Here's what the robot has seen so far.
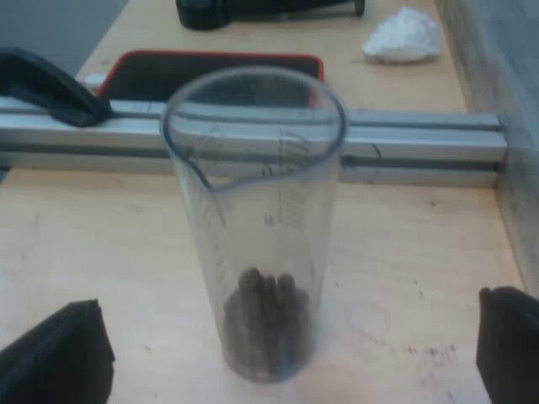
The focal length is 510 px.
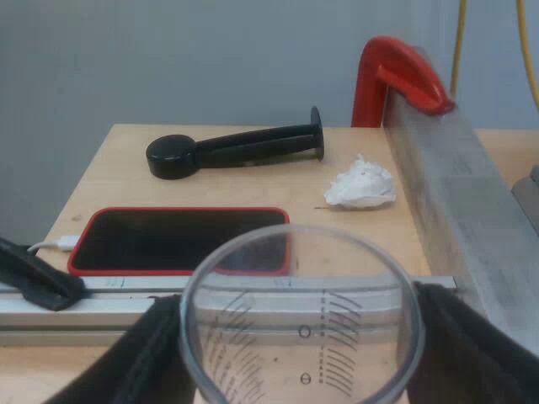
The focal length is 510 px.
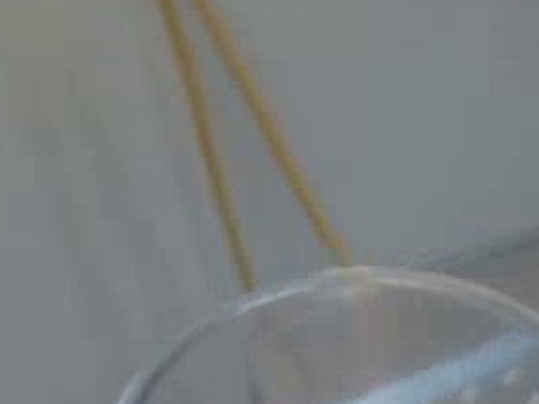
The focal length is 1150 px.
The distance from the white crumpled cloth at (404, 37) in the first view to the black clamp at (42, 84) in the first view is 0.240m.
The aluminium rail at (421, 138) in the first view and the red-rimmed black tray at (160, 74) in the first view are 0.181m apart.
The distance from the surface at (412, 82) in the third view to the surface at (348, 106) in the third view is 0.066m.
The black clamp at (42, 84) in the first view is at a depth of 0.283m.
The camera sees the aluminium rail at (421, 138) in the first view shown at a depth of 0.274m.
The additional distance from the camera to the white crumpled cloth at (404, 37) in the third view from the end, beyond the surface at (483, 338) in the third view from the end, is 0.248m.
